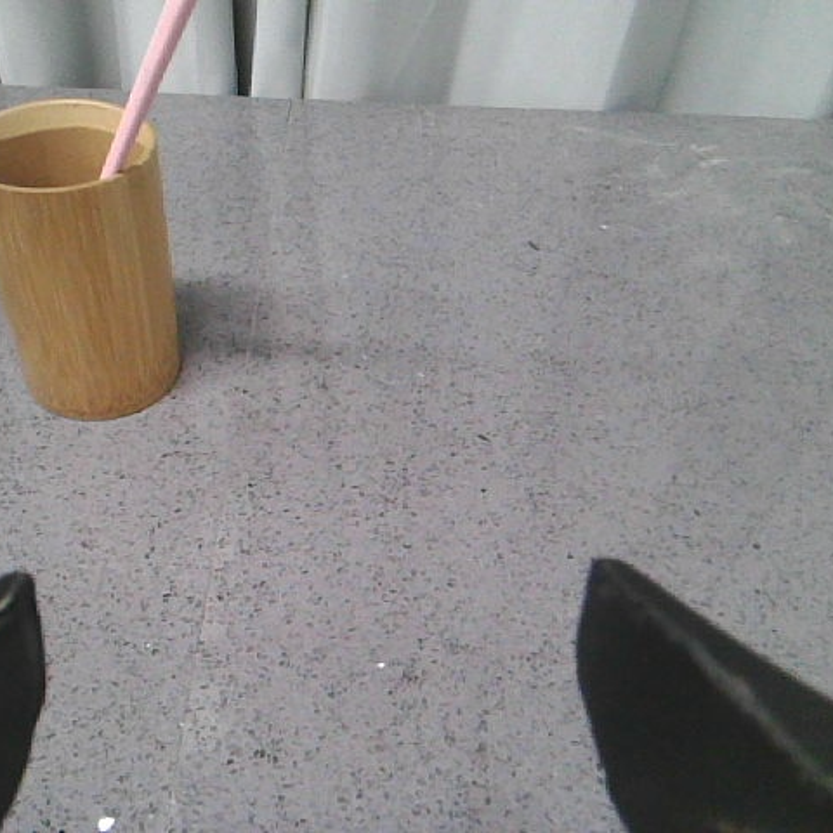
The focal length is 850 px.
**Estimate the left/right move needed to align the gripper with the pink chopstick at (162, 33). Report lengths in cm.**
It comes to 5.3cm left.

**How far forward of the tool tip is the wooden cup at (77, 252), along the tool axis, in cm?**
I'd say 24.7cm.

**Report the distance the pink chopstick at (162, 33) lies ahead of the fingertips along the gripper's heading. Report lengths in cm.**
Around 21.0cm forward.

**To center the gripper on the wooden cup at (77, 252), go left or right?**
Left, no doubt.

